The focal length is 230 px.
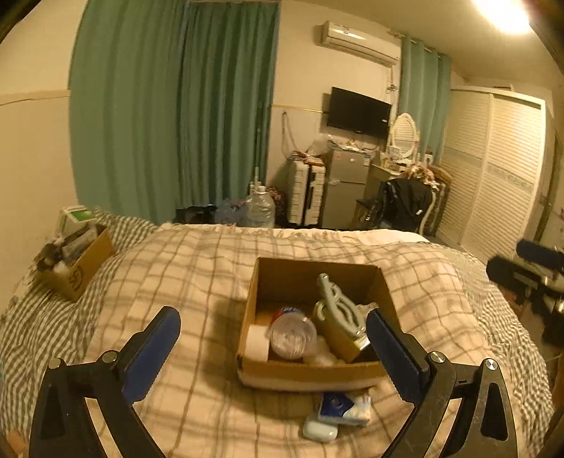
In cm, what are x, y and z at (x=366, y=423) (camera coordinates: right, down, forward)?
(11.7, 25.3, 19.9)

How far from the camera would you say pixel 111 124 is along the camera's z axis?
2.681ft

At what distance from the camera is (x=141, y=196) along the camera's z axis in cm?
130.4

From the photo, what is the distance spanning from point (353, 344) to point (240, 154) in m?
2.243

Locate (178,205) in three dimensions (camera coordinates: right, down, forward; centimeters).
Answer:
(-109.4, -26.0, 223.4)

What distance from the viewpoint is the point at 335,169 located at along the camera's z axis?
1.990 metres

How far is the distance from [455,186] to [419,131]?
793 mm

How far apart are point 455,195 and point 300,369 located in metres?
2.920

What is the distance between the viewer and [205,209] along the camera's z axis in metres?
2.301

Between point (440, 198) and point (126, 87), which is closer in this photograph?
point (126, 87)

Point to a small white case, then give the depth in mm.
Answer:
(320, 430), 204 mm

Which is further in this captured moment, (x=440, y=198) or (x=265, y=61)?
(x=440, y=198)

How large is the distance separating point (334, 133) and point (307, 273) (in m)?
2.184

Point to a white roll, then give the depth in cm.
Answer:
(257, 341), 26.6 cm

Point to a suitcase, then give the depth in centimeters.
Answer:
(305, 193), 202.3 centimeters

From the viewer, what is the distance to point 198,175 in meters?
2.244

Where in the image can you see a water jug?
(259, 210)

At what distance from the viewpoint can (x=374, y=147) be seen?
229.6 cm

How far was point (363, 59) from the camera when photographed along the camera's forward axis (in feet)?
6.113

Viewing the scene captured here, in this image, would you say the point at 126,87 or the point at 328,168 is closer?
the point at 126,87

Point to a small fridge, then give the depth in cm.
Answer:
(345,185), 206.4 cm

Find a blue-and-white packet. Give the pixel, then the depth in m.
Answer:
[342,406], 0.227 m

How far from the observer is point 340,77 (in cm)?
194.4
